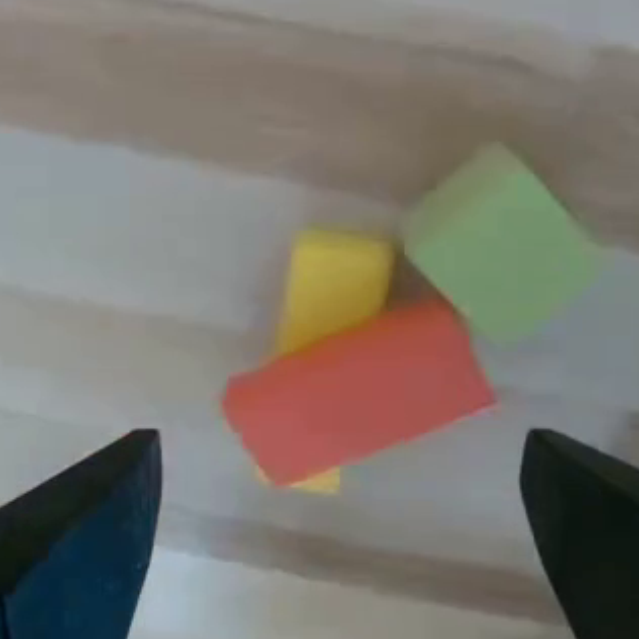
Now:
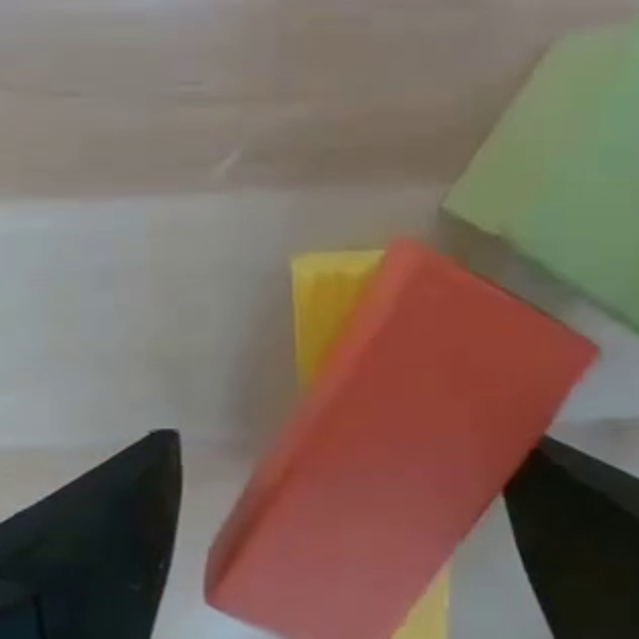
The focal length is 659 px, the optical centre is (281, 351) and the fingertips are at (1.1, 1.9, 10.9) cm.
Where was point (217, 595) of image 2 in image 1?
[228, 409]
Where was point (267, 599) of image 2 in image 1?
[258, 427]
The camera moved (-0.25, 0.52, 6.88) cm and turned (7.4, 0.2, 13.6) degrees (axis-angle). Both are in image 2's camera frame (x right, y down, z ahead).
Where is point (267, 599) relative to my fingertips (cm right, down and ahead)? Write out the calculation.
Match in image 1: (258, 427)
Lens distortion: small
With the camera's turn undone = (258, 427) rotated by (-7.4, -0.2, -13.6) degrees = (284, 518)
Shift in y = 518 - 599 = -81 px
Pixels from centre = 518 - 351 = 167 px
Depth = (focal length · move down - pixels from centre · move ahead) / shift = (659 · 0.52 - 167 · 6.88) / (-81) = (342.68 - 1148.96) / (-81) = -806.28 / (-81) = 10.0 cm
Right of the camera = (x - centre x) · depth / focal length = (267 - 281) · 10.0 / 659 = -0.2 cm
Down from the camera = (y - centre y) · depth / focal length = (599 - 351) · 10.0 / 659 = 3.8 cm
From the fingertips = (right, down, depth) - fingertips = (-0.2, 3.8, 10.0) - (1.1, 1.9, 10.9) = (-1.3, 1.9, -0.9) cm
Would closing now pinch that exact spot? maybe
